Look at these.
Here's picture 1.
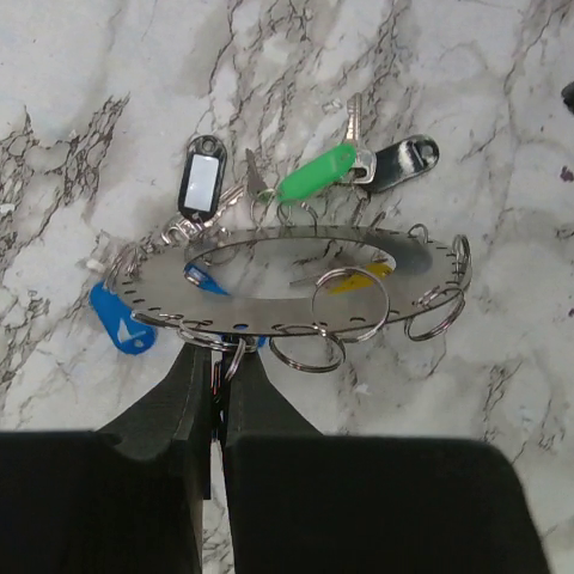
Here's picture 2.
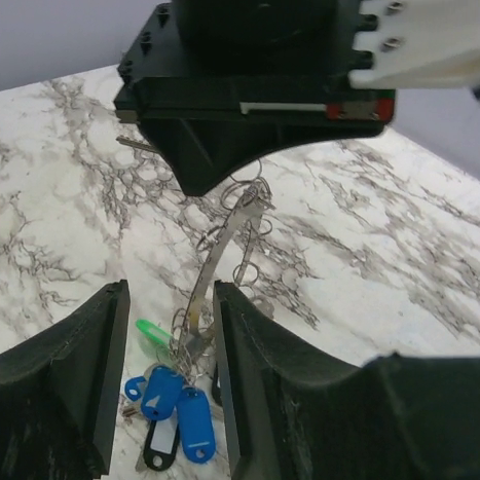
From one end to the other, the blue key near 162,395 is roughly 3.6 cm.
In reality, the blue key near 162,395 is 2.3 cm wide.
